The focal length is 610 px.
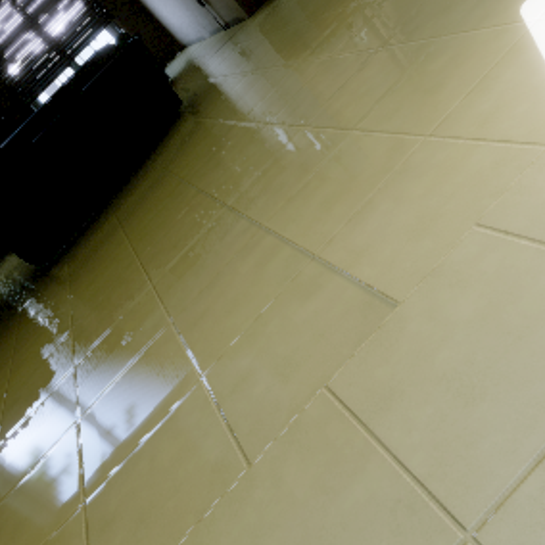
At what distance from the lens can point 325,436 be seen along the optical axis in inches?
50.2

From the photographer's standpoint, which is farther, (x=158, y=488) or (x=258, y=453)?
(x=158, y=488)

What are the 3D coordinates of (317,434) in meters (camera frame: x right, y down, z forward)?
(0.09, 0.34, 1.30)

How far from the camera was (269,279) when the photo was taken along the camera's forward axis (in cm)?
196

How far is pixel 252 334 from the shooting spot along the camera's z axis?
179 cm

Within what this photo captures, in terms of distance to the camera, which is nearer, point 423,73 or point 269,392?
point 269,392

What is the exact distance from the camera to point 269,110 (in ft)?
11.3

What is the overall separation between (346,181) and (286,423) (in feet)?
3.13

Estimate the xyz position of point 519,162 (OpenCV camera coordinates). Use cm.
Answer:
(58, -26, 146)

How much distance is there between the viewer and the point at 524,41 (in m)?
1.86

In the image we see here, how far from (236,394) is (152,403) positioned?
0.43 metres

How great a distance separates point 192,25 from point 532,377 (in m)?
8.89

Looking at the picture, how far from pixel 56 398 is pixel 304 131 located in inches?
62.5

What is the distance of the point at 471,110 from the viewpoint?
5.89 feet

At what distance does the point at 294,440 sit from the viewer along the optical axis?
52.5 inches

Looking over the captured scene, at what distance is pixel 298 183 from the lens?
7.73 ft

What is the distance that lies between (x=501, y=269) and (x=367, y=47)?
2.01m

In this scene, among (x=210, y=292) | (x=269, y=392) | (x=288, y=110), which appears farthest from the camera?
(x=288, y=110)

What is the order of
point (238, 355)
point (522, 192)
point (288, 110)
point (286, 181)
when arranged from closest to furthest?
point (522, 192) → point (238, 355) → point (286, 181) → point (288, 110)

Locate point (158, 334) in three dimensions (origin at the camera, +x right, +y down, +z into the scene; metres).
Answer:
(-0.43, 0.23, 2.29)

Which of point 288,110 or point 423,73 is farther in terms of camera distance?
point 288,110

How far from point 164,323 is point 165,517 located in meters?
0.96

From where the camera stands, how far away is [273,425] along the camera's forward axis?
1.42 meters
